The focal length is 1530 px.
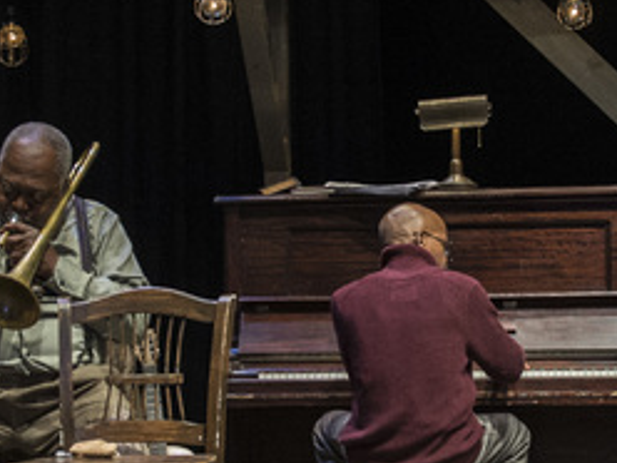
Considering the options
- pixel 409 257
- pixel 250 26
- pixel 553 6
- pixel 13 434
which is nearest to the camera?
pixel 13 434

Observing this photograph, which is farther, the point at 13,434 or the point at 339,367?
the point at 339,367

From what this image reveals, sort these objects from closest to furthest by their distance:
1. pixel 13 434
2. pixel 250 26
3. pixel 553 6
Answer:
pixel 13 434, pixel 250 26, pixel 553 6

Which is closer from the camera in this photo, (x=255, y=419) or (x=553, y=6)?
(x=255, y=419)

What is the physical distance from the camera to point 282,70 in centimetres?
648

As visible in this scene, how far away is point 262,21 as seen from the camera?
614cm

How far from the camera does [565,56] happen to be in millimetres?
6405

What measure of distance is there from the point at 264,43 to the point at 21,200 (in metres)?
2.05

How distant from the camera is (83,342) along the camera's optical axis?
4472mm

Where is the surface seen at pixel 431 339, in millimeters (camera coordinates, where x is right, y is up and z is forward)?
(391, -344, 4858)

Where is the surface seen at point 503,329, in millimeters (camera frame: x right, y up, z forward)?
(669, -338, 5251)

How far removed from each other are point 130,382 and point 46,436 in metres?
0.49

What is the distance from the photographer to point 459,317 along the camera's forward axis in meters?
4.90

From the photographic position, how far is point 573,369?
18.1 ft

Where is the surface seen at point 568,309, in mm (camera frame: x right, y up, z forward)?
(962, -291, 5684)

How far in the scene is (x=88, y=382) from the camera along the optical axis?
171 inches

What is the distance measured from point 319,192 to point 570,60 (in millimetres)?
1274

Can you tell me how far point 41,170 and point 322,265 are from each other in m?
1.77

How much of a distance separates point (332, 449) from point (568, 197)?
1.37 metres

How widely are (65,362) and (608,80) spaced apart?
3196 mm

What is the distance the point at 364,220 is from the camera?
593cm

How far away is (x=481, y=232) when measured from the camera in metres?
5.86

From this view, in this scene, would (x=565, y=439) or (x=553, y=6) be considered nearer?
(x=565, y=439)
